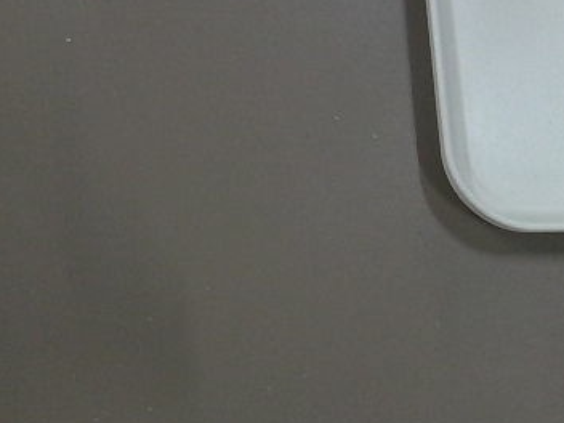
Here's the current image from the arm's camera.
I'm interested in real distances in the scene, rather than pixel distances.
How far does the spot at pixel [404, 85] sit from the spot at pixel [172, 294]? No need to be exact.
131mm
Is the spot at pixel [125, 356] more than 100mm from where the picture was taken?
yes
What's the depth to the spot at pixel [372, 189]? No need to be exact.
301mm
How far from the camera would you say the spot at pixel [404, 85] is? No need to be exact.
317mm
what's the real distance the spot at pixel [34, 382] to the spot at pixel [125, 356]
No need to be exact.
31mm
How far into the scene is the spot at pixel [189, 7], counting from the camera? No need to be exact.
311mm
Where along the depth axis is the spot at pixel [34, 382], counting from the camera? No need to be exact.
263mm
